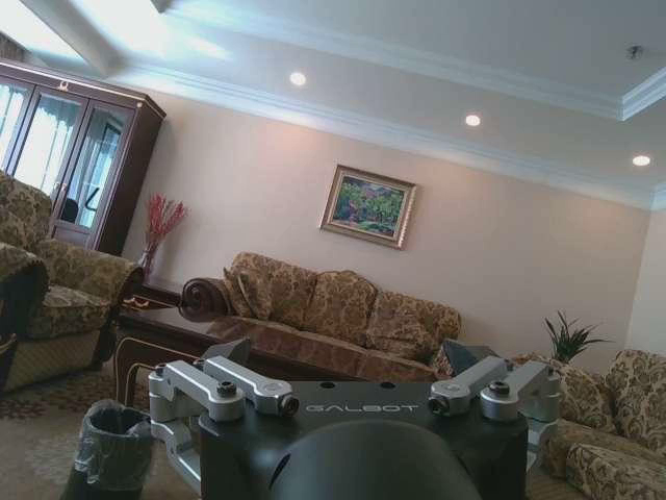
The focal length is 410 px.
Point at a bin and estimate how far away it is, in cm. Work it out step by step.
Pixel: (112, 447)
Opposite edges: (77, 447), (149, 467)
Size in pixels = √((149 - 77)² + (467 - 447)²) = 75 px
Real size ≈ 21.6 cm
Depth = focal length · real size / size in pixels = 410 · 21.6 / 75 = 118.1 cm
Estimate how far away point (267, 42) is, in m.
3.168
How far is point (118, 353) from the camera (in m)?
1.753
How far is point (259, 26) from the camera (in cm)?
303.8
